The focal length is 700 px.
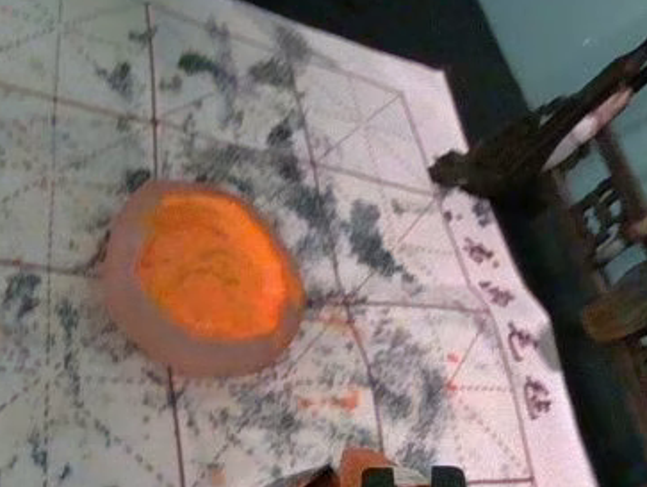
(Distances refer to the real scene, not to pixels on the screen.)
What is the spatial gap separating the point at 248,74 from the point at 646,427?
31.2cm

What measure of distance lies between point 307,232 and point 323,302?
0.04m

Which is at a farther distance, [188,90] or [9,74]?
[188,90]

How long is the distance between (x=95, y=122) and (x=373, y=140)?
0.618 ft

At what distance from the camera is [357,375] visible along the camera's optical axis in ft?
1.13

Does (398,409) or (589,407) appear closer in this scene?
(398,409)

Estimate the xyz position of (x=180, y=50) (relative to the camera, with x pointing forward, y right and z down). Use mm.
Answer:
(427, -84, -114)

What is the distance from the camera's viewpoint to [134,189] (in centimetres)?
35.0

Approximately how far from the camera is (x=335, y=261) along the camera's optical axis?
39.0 cm

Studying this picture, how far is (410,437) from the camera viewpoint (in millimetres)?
340

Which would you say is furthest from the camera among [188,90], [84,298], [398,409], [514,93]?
[514,93]

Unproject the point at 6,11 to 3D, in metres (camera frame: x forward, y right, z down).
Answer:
(0.371, -0.160, -0.117)

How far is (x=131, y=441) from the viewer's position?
0.896 ft

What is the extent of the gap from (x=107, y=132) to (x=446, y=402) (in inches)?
8.68

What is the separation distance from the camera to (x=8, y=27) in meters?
0.37

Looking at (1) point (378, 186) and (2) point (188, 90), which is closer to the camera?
(2) point (188, 90)

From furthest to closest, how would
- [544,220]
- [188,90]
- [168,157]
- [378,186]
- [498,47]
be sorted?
1. [498,47]
2. [544,220]
3. [378,186]
4. [188,90]
5. [168,157]

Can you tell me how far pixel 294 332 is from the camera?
327 mm

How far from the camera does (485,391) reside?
1.247ft

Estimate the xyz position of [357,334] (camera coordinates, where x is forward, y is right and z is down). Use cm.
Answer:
(36.2, 1.8, 4.7)

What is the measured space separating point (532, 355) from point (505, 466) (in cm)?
8.0

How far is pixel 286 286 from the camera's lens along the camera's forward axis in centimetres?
33.9

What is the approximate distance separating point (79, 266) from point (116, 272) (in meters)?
0.02
